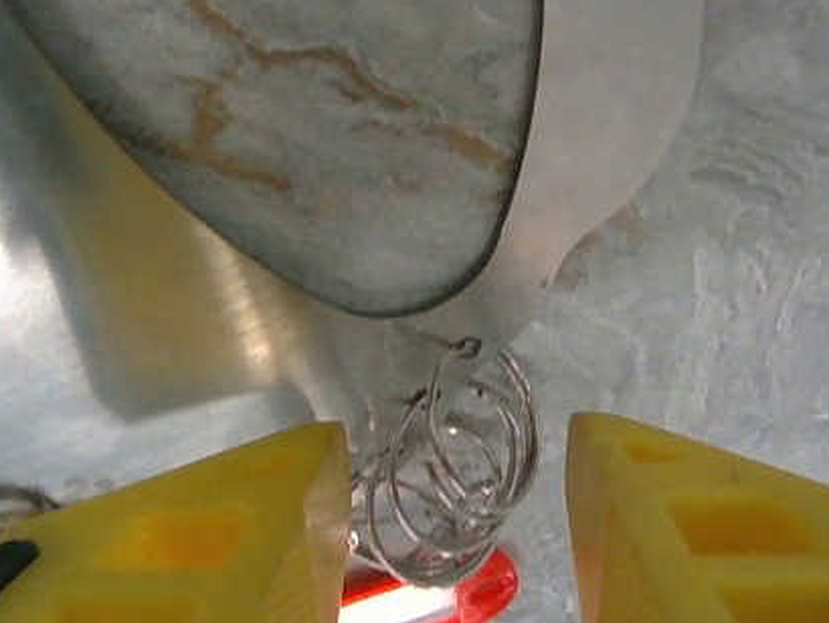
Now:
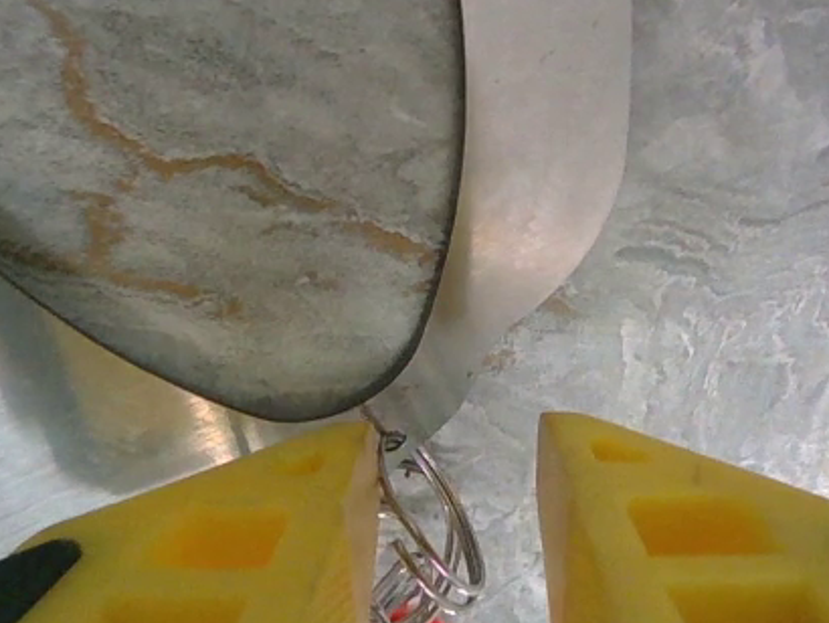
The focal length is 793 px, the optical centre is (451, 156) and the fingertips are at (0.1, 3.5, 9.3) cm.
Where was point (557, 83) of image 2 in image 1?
out of view
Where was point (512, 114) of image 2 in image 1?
[586, 14]
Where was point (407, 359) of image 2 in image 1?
[480, 269]
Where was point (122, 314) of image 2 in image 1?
[222, 202]
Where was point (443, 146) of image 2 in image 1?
[522, 50]
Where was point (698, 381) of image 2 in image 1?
[771, 320]
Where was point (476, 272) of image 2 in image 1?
[548, 185]
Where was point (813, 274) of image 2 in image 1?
out of view
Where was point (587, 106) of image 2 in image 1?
[660, 8]
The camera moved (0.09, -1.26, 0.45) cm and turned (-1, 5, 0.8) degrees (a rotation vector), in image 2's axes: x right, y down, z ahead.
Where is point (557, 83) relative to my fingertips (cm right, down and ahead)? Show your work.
In image 1: out of view, so can't triangulate
Estimated depth ≈ 8.7 cm
Right of the camera = (x - centre x) · depth / focal length = (557 - 451) · 8.7 / 793 = 1.2 cm
Down from the camera = (y - centre y) · depth / focal length = (83 - 156) · 8.7 / 793 = -0.8 cm
From the fingertips = (right, down, depth) - fingertips = (1.2, -0.8, 8.7) - (0.1, 3.5, 9.3) = (1.1, -4.3, -0.6) cm
Would the fingertips close on that exact spot? no
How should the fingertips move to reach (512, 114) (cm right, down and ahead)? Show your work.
In image 1: (586, 14)
Lens distortion: small
Corrected for the turn = (586, 14) rotated by (1, -5, -0.8) degrees = (514, 0)
Shift in y = 0 - 114 = -114 px
Pixels from centre = 0 - 156 = -156 px
Depth = (focal length · move down - pixels from centre · move ahead) / shift = (793 · (-1.26) - (-156) · 0.45) / (-114) = (-999.18 - (-70.2)) / (-114) = -928.98 / (-114) = 8.1 cm
Right of the camera = (x - centre x) · depth / focal length = (512 - 451) · 8.1 / 793 = 0.6 cm
Down from the camera = (y - centre y) · depth / focal length = (114 - 156) · 8.1 / 793 = -0.4 cm
From the fingertips = (right, down, depth) - fingertips = (0.6, -0.4, 8.1) - (0.1, 3.5, 9.3) = (0.5, -3.9, -1.2) cm
Would the fingertips close on that exact spot? no
